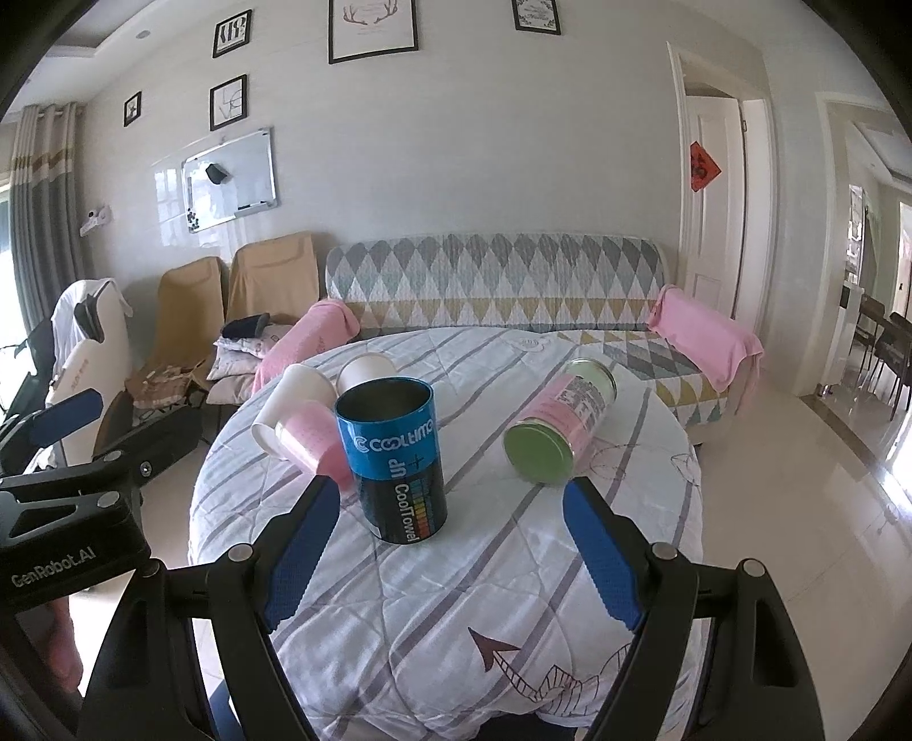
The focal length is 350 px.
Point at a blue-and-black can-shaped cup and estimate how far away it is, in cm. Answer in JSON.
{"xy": [410, 484], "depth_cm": 21.2}
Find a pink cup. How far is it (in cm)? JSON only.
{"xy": [308, 436], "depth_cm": 27.7}
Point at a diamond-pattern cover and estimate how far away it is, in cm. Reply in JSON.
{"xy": [524, 281], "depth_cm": 137.8}
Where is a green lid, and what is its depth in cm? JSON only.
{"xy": [540, 454], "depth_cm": 26.9}
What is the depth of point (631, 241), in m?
1.39
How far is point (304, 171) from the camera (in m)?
1.27
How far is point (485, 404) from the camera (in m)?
0.39
